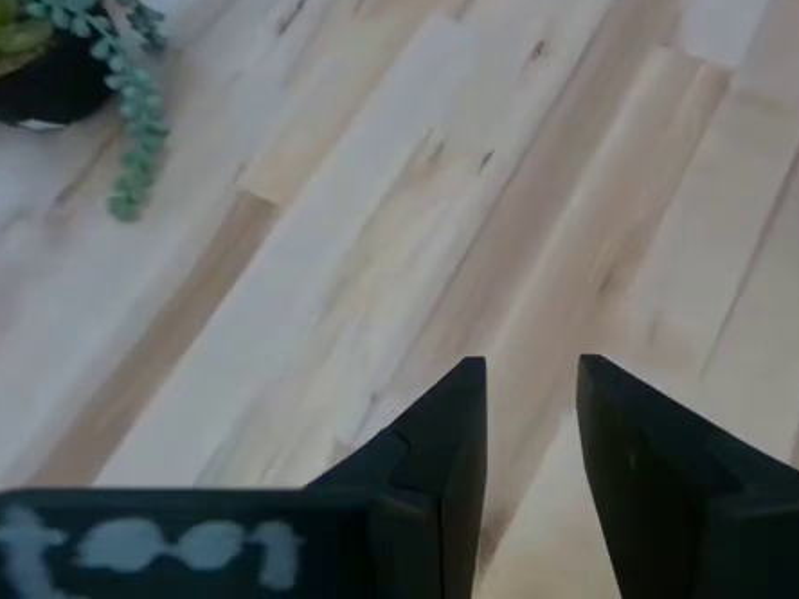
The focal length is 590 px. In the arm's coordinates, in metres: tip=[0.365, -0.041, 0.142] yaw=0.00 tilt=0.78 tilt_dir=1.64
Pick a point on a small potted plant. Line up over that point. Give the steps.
Small potted plant: at (22, 53)
Where the gripper would land: (537, 475)
Gap right in the picture ≈ -0.249 m
Gap up in the picture ≈ 0.197 m
Picture right, in the arm's axes = (cos(yaw), sin(yaw)) = (cos(0.00), sin(0.00)) = (1.000, 0.000)
Picture up, in the arm's axes = (-sin(yaw), cos(yaw)) = (0.000, 1.000)
Move = gap right · picture right + gap up · picture up = -0.249 · (1.000, 0.000) + 0.197 · (0.000, 1.000) = (-0.249, 0.197) m
New position = tip + move = (0.365, -0.041) + (-0.249, 0.197) = (0.116, 0.156) m
Length of the move = √((-0.249)² + 0.197²) = 0.318 m
Lined up before moving (within 0.02 m)? 0.318 ≥ 0.02, so no
